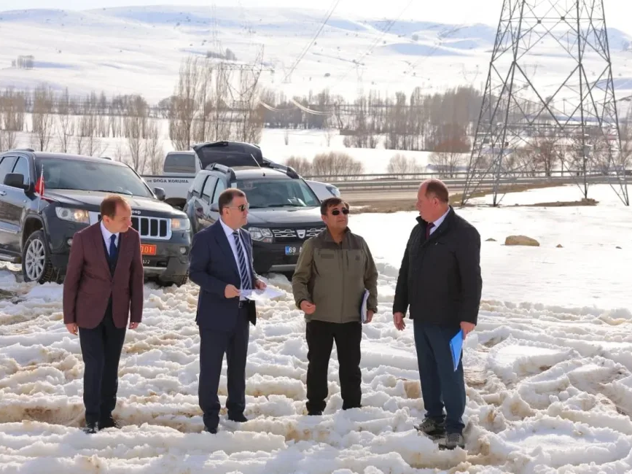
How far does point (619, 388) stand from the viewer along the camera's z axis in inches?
301

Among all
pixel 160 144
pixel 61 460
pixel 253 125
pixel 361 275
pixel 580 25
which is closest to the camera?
pixel 61 460

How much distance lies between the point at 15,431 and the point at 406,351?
406 centimetres

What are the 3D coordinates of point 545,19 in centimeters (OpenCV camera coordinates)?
(762, -722, 2917)

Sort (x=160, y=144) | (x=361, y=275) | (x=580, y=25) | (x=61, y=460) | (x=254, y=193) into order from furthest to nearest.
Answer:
(x=160, y=144) → (x=580, y=25) → (x=254, y=193) → (x=361, y=275) → (x=61, y=460)

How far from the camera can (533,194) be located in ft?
153

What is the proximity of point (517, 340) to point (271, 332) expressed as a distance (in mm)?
2696

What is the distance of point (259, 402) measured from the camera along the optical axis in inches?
287

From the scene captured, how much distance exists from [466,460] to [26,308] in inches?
264

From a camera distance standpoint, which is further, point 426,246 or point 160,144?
point 160,144

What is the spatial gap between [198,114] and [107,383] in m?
47.9

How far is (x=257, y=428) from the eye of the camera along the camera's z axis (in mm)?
6629

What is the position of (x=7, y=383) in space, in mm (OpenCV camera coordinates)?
(-2658, 1267, 7746)

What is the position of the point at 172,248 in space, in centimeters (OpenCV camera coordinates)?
(-200, 16, 1243)

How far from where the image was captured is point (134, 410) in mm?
6972

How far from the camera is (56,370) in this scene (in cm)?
809

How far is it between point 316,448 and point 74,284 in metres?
2.07

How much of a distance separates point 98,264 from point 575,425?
3.76 meters

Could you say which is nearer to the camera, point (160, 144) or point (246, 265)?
point (246, 265)

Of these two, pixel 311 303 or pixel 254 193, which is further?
pixel 254 193

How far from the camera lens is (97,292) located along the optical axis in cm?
638

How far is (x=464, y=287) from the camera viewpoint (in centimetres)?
615

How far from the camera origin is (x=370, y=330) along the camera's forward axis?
32.6 feet
